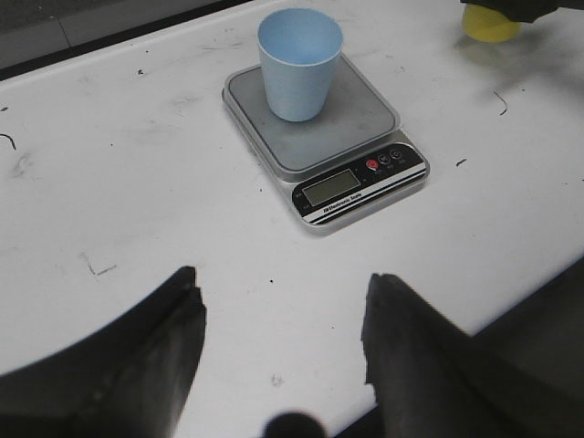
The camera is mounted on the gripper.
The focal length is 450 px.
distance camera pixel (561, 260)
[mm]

418 mm.

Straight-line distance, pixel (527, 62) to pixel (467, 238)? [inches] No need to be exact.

11 in.

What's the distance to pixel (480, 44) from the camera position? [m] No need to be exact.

0.58 m.

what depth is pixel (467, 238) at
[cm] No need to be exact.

43 cm.

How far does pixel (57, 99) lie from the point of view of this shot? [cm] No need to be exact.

50 cm.

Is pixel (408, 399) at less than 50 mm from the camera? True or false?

False.

